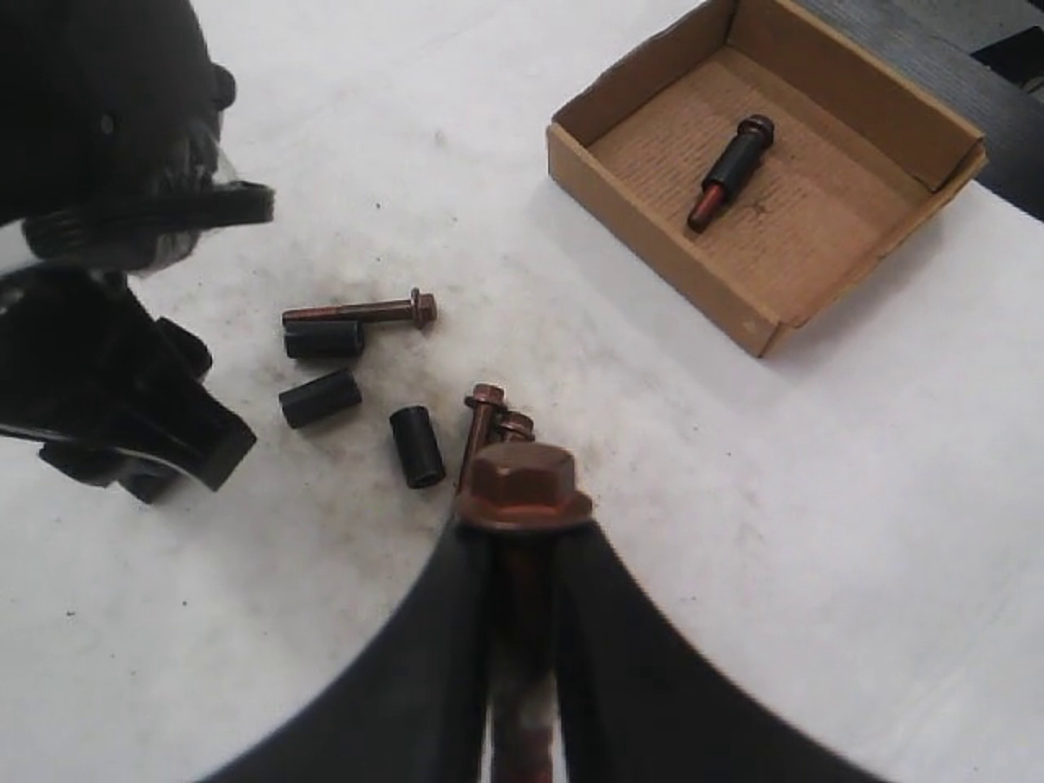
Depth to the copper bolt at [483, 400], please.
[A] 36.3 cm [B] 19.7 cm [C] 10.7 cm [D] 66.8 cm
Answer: A
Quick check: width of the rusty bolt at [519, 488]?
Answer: 1.6 cm
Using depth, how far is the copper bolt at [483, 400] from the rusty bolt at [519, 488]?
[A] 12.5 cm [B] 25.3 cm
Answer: B
